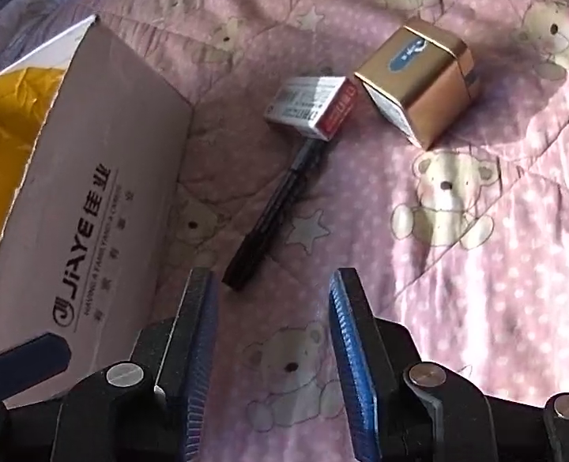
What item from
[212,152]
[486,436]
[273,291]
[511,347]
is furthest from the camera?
[212,152]

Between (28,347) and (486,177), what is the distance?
23.9 centimetres

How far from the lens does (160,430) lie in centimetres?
7.7

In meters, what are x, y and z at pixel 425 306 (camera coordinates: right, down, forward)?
(0.071, 0.040, 0.238)

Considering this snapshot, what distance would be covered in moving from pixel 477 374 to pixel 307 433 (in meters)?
0.092

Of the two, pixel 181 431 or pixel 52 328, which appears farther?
pixel 52 328

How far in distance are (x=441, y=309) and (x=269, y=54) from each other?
9.75 inches

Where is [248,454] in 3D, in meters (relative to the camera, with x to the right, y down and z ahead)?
(-0.019, 0.126, 0.253)

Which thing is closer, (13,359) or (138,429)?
(138,429)

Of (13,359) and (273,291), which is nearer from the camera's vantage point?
(13,359)

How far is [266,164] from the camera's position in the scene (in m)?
0.331

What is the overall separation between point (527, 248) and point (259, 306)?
15.4 centimetres

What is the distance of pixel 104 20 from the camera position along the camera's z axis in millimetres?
578

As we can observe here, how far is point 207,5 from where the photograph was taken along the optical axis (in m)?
0.465

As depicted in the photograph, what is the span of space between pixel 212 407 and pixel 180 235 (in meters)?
0.127

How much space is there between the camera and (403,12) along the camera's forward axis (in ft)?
1.063

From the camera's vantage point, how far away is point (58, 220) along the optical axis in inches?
10.39

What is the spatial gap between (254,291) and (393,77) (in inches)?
5.83

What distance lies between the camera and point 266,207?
0.996 ft

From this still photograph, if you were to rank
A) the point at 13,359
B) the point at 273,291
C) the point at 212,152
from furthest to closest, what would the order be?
the point at 212,152
the point at 273,291
the point at 13,359

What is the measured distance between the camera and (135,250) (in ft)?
1.051

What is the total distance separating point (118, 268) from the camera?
30.4cm

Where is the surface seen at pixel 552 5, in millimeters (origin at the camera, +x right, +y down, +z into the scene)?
(171, -135, 249)
